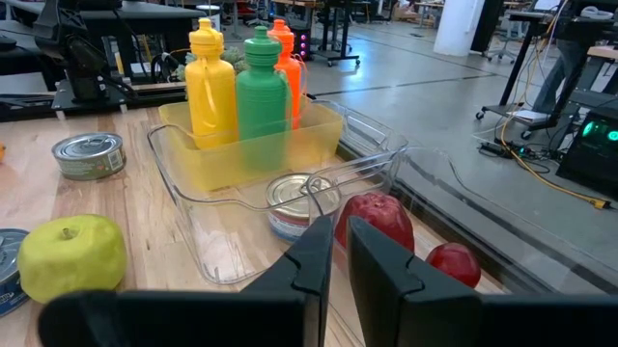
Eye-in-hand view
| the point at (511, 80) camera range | 314.7 cm |
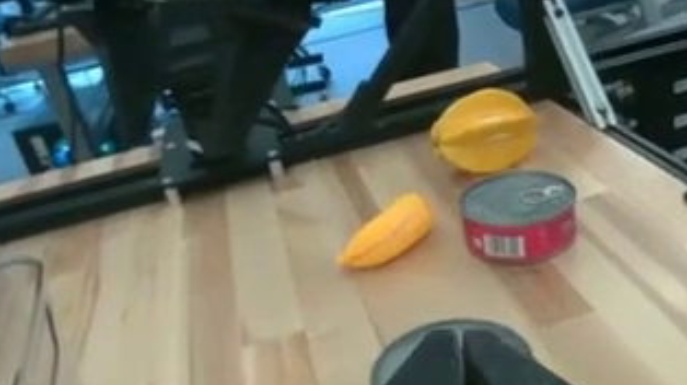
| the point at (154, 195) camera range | 74.0 cm |
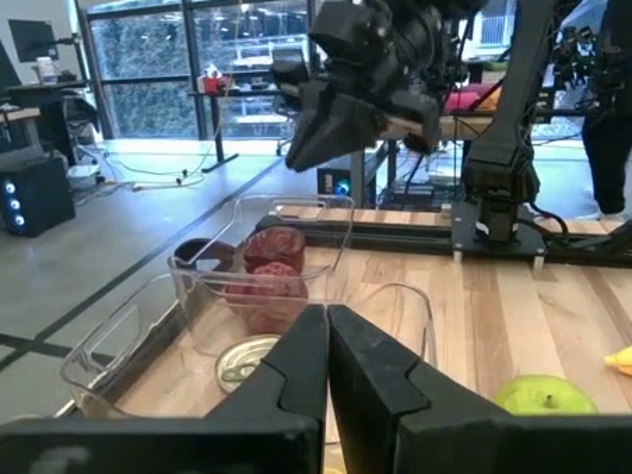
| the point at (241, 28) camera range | 466.5 cm |
